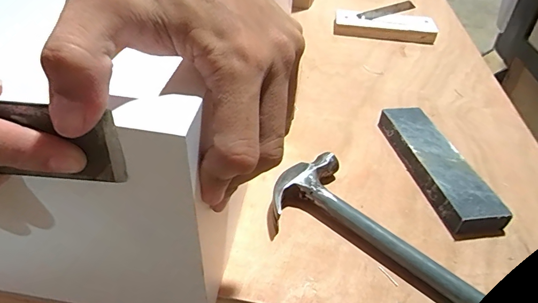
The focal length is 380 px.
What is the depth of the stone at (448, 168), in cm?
41.0
